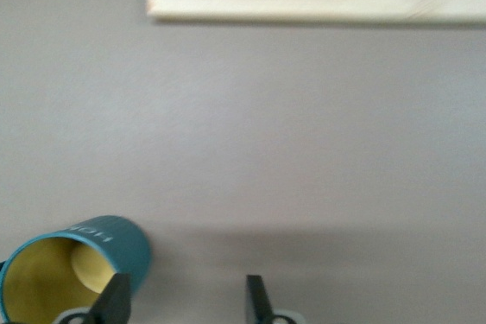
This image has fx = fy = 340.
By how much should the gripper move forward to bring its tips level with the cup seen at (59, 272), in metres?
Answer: 0.116 m
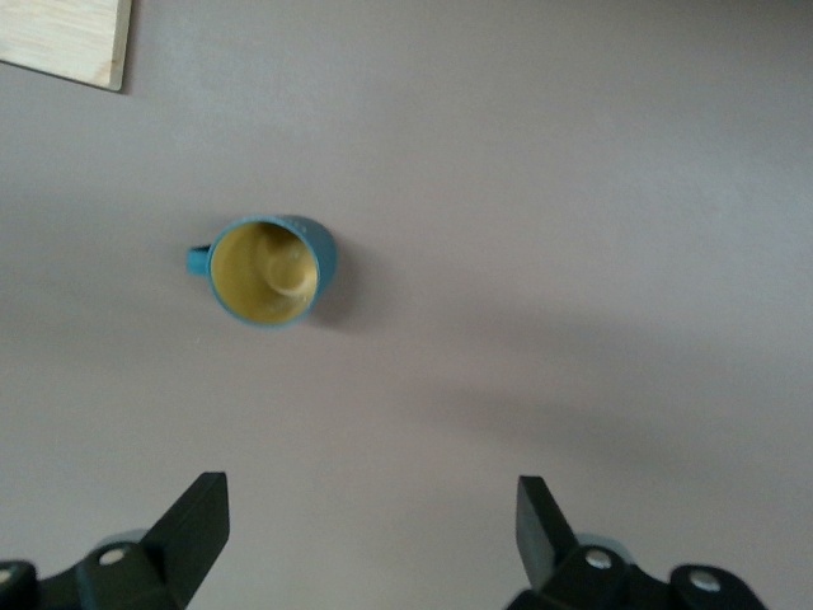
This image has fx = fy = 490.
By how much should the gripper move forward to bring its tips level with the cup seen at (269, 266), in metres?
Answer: 0.297 m
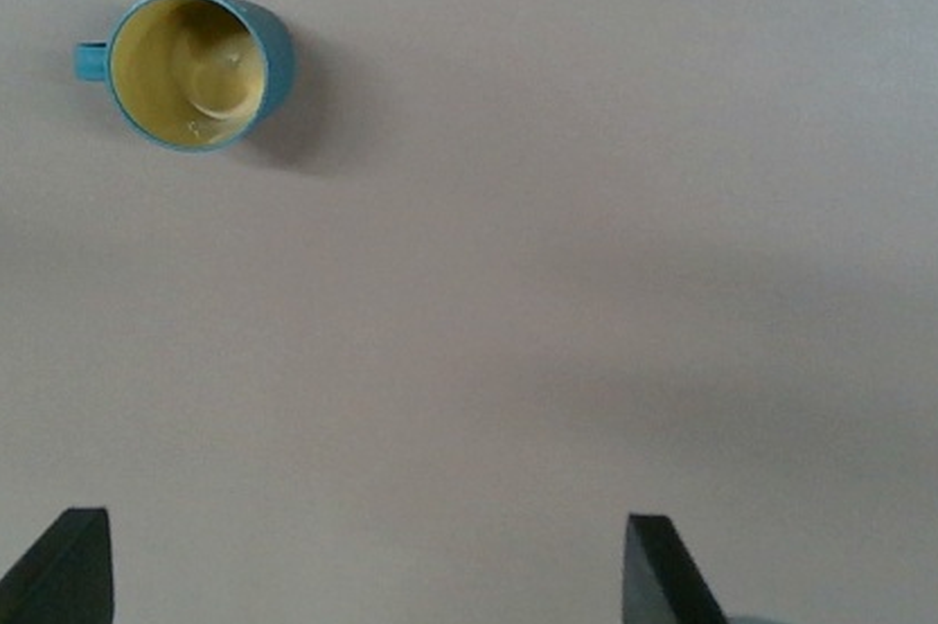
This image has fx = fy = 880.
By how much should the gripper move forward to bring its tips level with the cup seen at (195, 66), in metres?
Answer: 0.382 m
